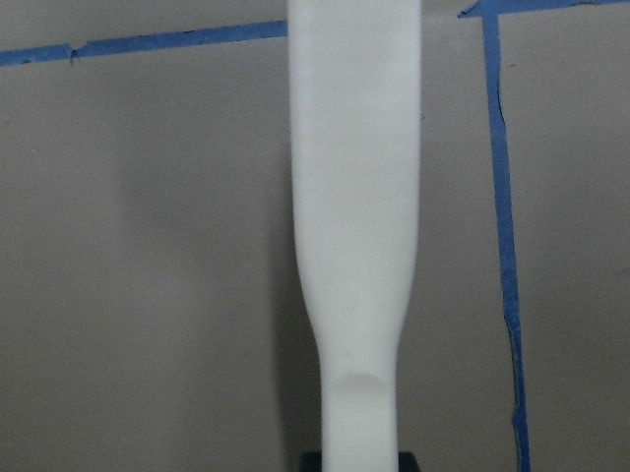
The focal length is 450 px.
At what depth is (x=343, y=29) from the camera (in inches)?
4.32

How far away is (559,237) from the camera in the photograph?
0.29m

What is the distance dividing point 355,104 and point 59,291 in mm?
270

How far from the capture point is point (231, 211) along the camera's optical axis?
29.4 cm

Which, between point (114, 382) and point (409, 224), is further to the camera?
point (114, 382)

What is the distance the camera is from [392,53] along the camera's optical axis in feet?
0.36

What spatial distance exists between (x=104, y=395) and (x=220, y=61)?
0.23 meters

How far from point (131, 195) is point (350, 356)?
23.1cm

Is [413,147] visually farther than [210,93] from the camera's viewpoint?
No

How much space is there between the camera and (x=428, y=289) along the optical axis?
0.29m

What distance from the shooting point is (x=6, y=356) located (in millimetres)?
303

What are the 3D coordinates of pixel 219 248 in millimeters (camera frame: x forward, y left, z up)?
(295, 63, -9)

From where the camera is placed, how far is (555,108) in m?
0.28

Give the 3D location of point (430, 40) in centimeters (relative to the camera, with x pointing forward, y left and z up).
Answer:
(28.6, -7.2, 12.2)

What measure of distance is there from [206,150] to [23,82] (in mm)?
130

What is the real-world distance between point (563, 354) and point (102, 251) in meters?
0.30

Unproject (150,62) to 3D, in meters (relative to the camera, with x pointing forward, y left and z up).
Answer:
(0.294, 0.107, 0.111)

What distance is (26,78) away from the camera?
29.8 cm

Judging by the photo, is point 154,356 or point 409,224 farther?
point 154,356

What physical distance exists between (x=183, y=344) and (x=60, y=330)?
0.08 m

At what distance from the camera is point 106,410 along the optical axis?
300 millimetres
